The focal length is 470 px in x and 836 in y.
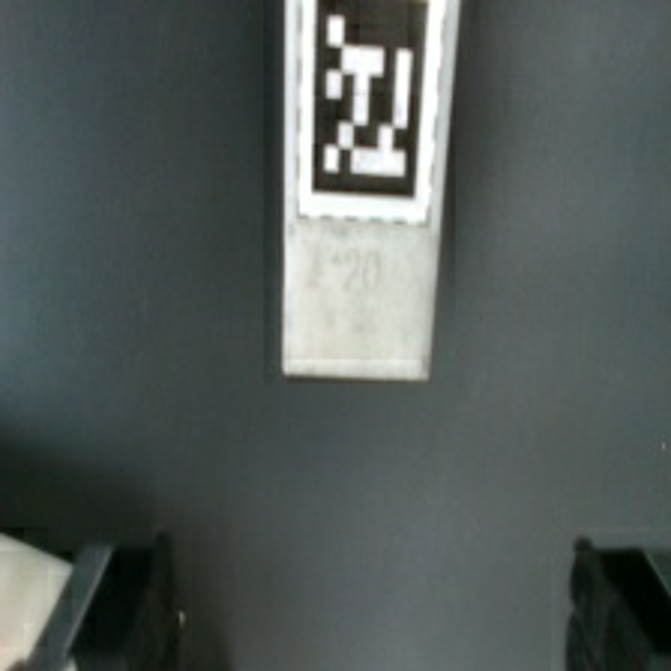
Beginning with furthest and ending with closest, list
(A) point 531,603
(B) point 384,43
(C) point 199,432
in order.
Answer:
(A) point 531,603, (C) point 199,432, (B) point 384,43

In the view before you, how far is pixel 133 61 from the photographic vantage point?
10.9 cm

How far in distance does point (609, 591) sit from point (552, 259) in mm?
68

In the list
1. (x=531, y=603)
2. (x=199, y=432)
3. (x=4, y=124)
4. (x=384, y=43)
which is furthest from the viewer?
(x=531, y=603)

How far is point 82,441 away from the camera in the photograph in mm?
129

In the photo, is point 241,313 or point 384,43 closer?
point 384,43

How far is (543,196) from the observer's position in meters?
0.125

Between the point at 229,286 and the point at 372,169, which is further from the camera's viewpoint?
the point at 229,286

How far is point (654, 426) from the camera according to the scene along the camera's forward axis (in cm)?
14.4

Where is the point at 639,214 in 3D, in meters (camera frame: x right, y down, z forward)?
(0.081, -0.018, 0.129)

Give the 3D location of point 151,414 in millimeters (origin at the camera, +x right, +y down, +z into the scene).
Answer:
(-52, 13, 129)

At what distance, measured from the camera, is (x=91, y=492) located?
133 mm

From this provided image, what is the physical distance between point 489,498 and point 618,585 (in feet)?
0.239

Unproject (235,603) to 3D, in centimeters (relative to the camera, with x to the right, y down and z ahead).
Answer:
(-3.2, 4.7, 14.5)

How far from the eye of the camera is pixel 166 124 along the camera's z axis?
0.371 feet

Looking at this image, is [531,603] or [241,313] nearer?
[241,313]

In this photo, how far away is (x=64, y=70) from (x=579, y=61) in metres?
0.123

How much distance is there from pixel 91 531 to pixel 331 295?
0.291ft

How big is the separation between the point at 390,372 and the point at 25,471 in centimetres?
10.3

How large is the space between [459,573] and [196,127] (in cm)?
10.8

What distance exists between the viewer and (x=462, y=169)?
0.122 metres

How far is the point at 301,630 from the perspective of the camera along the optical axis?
150 mm

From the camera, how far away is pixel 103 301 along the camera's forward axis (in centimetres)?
12.1
